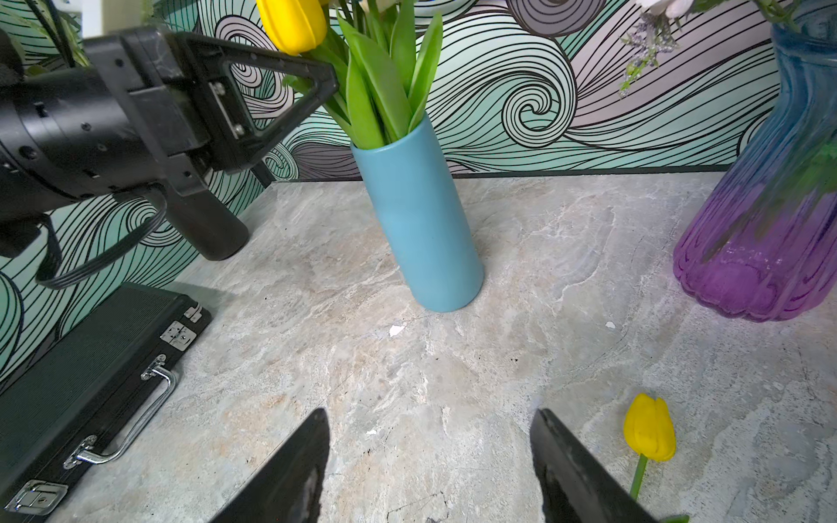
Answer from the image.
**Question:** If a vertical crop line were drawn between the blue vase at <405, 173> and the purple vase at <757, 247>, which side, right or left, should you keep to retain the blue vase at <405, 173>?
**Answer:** Left.

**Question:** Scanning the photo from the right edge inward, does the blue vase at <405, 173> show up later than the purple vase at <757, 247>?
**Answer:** Yes.

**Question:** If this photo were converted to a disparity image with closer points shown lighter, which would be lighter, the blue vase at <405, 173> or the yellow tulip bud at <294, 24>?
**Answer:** The yellow tulip bud.

